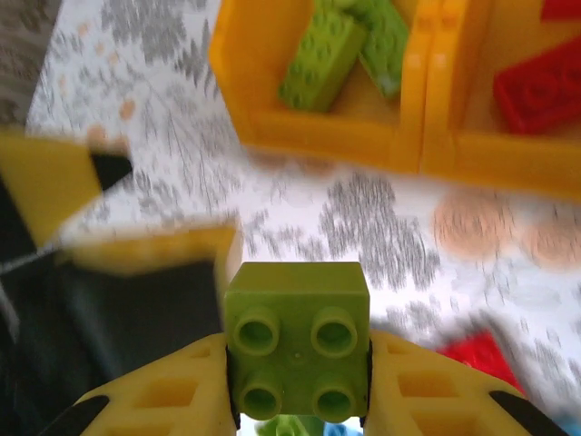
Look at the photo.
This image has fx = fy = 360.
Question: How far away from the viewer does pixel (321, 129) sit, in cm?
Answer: 20.2 cm

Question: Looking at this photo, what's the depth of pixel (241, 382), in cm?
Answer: 8.6 cm

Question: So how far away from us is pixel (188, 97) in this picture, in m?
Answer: 0.312 m

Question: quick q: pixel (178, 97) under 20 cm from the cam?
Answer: Nope

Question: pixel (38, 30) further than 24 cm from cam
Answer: Yep

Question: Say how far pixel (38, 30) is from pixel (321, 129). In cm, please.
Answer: 48.7 cm

